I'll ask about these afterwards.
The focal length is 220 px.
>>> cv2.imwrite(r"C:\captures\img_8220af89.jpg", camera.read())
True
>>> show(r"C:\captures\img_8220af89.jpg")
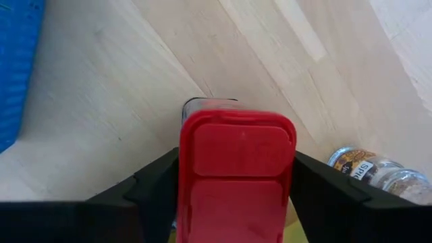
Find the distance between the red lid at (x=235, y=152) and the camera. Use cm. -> 8.5
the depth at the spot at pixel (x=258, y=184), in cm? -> 8.8
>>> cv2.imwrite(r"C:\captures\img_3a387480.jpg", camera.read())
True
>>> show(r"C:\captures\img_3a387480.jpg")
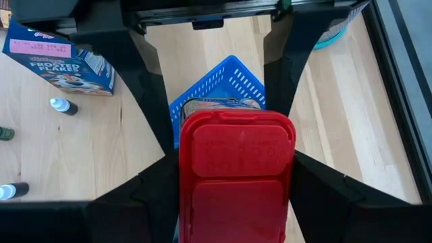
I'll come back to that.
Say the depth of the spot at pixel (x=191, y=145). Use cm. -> 8.5
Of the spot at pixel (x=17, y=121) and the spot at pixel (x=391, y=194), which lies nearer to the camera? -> spot at pixel (x=17, y=121)
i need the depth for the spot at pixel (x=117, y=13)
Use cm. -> 10.1
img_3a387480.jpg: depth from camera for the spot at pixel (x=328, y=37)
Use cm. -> 40.1
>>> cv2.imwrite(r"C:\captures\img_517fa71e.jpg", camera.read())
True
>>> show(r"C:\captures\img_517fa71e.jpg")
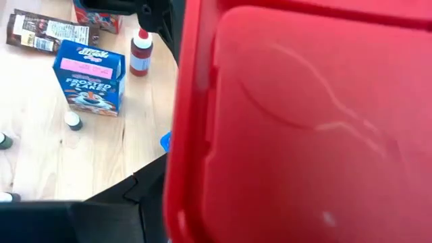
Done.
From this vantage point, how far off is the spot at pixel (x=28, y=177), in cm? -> 30.1
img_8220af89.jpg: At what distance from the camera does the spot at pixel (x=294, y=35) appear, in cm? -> 16.3
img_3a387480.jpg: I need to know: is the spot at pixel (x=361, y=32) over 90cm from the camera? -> Nope.
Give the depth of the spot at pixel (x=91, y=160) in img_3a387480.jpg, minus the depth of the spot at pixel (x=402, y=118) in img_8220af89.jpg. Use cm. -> 13.1
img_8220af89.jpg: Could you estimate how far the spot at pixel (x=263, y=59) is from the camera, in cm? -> 16.3
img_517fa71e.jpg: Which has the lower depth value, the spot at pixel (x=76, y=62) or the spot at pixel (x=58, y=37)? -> spot at pixel (x=76, y=62)
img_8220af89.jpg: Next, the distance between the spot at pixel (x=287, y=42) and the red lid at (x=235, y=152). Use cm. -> 11.5
